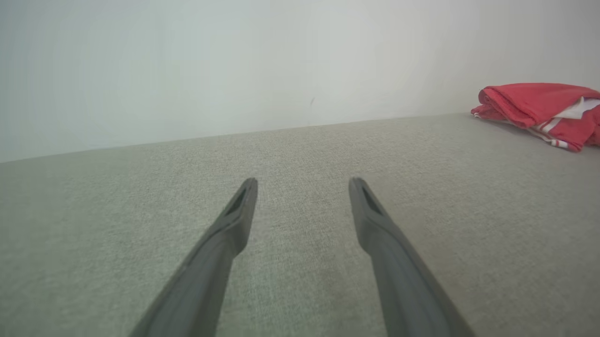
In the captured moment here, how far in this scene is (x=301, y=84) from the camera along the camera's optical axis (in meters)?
0.496

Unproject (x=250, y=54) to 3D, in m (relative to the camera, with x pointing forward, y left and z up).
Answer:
(0.436, 0.099, 0.241)

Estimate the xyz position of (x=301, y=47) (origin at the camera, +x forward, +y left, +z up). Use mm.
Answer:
(456, -1, 266)

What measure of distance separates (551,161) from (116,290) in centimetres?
43.4

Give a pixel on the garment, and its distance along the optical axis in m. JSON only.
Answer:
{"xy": [539, 110], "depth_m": 0.312}

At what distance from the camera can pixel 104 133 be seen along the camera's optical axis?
0.425m

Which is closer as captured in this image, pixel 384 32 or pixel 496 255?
pixel 496 255

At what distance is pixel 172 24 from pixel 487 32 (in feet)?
2.404

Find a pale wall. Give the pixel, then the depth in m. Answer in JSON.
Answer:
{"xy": [234, 70], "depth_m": 0.441}

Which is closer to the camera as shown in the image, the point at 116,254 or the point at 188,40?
the point at 116,254

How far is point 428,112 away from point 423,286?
69.4 centimetres

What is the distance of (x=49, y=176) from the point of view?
8.65 inches

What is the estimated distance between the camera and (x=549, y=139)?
305 mm

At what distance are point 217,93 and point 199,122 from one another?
0.073 meters

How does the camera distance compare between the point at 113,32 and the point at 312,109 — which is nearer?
the point at 113,32

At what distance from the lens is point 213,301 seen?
2.58 inches

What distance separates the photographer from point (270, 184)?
0.207m

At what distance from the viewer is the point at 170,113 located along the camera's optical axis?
44.6 cm

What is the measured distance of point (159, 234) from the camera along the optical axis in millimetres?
156
